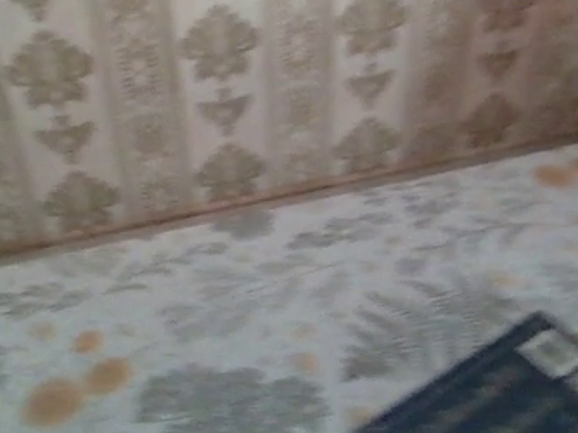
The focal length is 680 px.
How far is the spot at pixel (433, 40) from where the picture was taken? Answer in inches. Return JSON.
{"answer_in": 25}
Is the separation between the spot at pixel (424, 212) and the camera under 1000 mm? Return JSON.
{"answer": true}
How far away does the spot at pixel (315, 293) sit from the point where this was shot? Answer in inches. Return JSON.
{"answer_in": 22}
